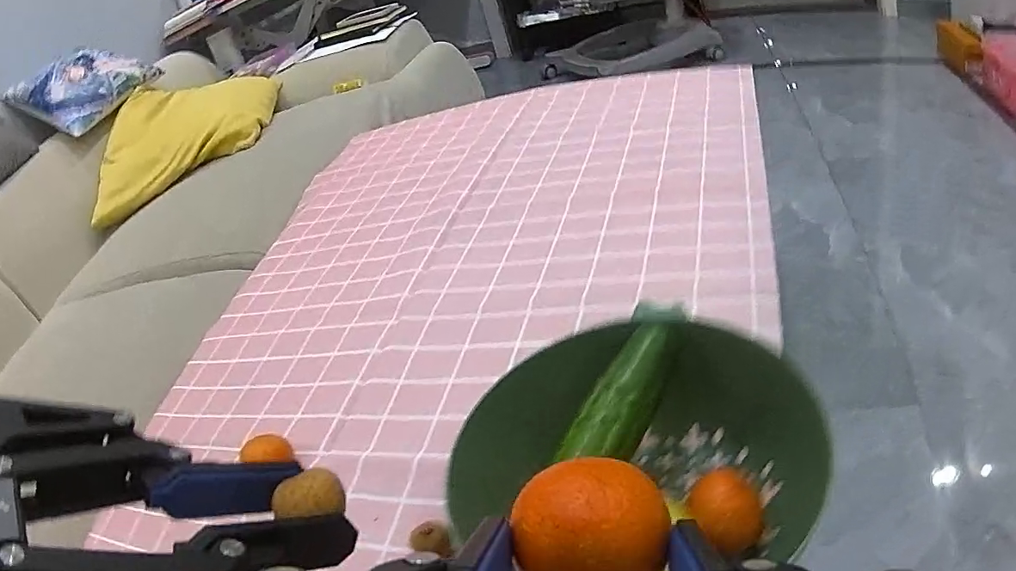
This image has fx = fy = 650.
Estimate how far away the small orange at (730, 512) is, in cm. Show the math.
Physical span ≈ 4.7 cm
Endpoints: (703, 476), (756, 545)
Span in pixels = √((756 - 703)² + (545 - 476)²) = 87 px
Depth = focal length · physical span / span in pixels = 650 · 4.7 / 87 = 35.1 cm
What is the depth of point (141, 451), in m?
0.157
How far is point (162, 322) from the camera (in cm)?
72.9
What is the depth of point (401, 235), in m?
0.710
